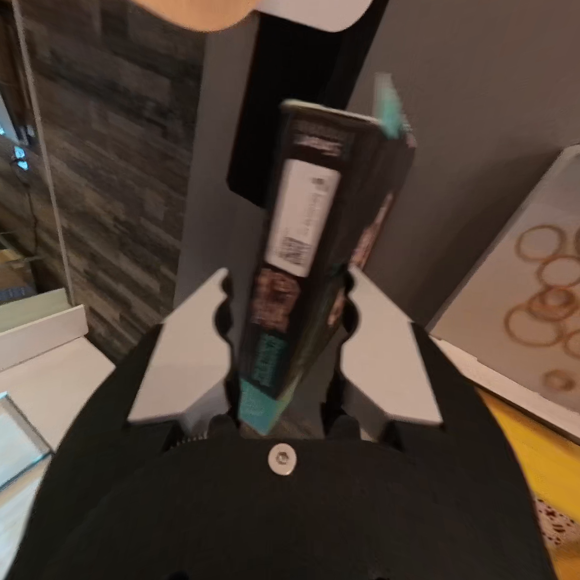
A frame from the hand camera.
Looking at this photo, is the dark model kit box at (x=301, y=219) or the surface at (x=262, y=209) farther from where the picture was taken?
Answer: the surface at (x=262, y=209)
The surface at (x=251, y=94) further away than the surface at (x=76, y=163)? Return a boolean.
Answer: false
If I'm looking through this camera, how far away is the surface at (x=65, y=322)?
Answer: 97.0 inches
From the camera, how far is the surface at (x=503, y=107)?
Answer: 7.1 inches
